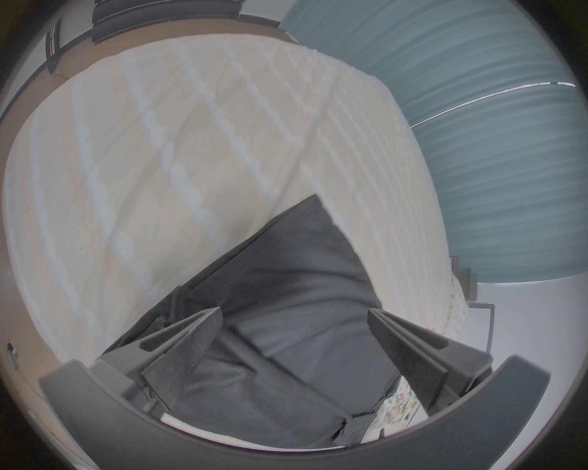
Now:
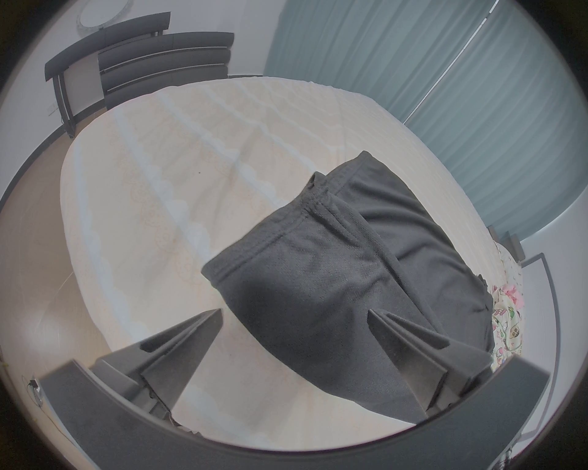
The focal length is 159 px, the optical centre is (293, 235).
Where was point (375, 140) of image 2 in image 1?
[354, 160]
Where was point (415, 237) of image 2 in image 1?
[325, 321]
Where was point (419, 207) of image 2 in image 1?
[358, 276]
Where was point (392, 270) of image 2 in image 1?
[267, 364]
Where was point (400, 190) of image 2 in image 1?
[339, 255]
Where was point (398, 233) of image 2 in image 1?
[300, 323]
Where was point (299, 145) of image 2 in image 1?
[209, 185]
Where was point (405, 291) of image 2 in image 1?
[278, 377]
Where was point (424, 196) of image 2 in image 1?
[381, 248]
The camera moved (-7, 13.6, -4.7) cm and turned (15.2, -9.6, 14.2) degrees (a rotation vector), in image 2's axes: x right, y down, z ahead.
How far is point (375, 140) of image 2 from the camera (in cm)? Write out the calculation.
Same point in image 1: (354, 160)
Lens distortion: too large to triangulate
Depth by eye: about 33.6 cm
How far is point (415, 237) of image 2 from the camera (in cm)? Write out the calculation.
Same point in image 1: (325, 321)
Lens distortion: too large to triangulate
Depth by eye: about 19.3 cm
